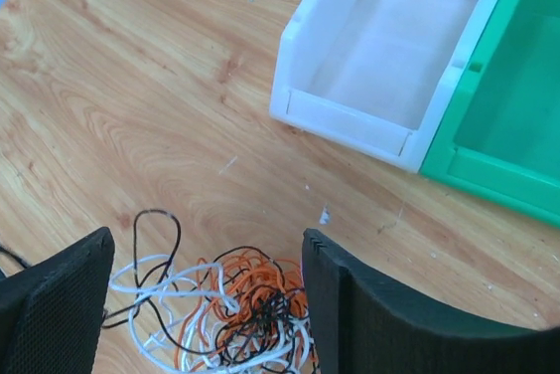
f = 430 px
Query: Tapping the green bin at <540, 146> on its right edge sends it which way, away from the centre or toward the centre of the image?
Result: toward the centre
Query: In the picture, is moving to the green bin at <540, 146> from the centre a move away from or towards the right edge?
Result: towards
